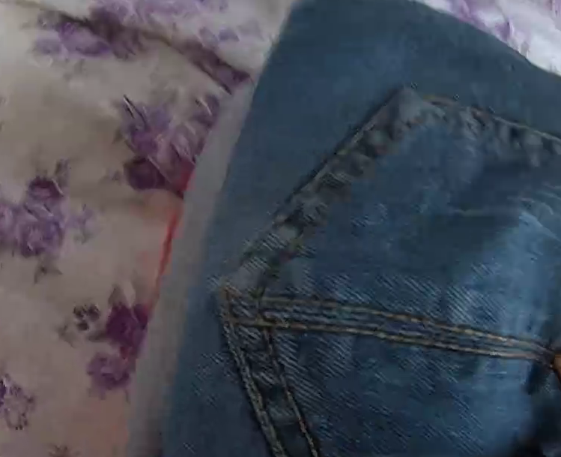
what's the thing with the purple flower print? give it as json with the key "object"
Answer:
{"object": "floral fabric, maybe a bedsheet"}
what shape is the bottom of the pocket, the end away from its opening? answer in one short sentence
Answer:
it comes to a point, like the bottom of a typical jeans pocket.
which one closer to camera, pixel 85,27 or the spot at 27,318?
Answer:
That's the spot at 27,318.
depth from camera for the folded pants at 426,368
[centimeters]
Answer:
Somewhere near 9.2 cm.
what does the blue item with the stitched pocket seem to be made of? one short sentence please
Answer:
it looks like it's made of denim.
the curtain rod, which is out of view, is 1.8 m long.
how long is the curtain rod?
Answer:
1.8 m
